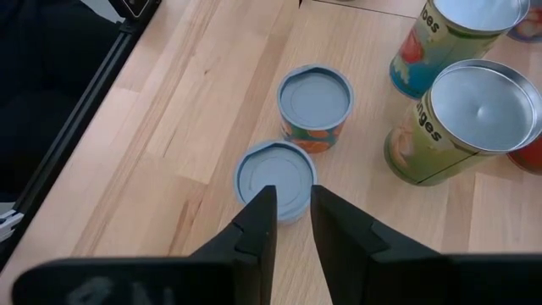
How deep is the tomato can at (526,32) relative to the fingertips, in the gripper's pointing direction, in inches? 11.1
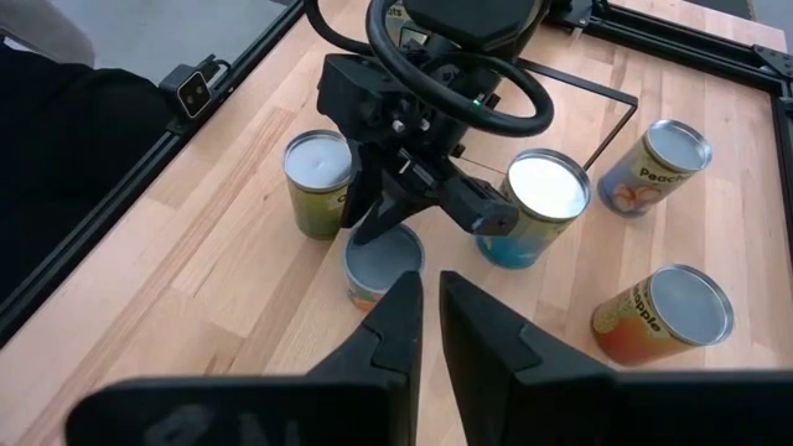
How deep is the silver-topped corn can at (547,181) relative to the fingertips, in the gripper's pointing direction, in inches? 8.5
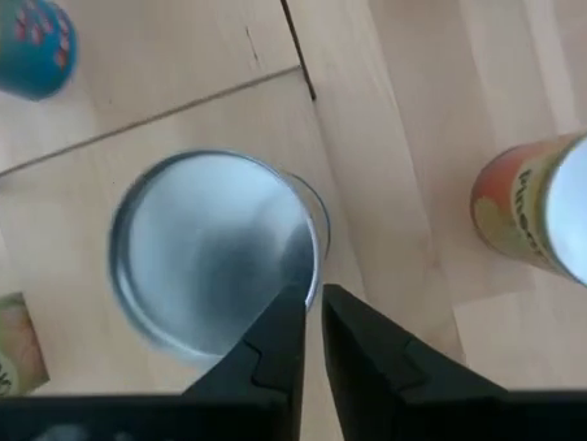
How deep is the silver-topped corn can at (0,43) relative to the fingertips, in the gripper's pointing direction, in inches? 5.9
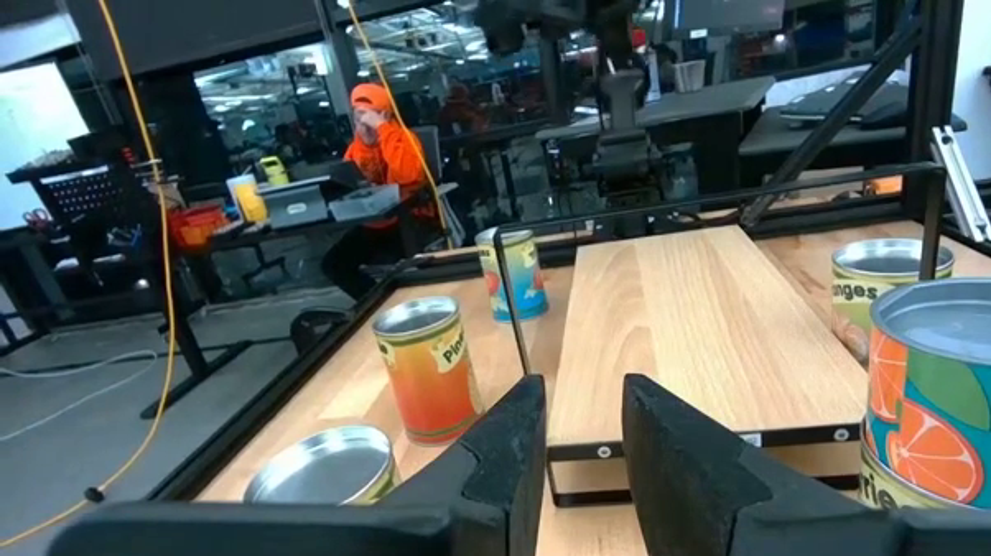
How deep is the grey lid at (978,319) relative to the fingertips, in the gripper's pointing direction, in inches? 2.8
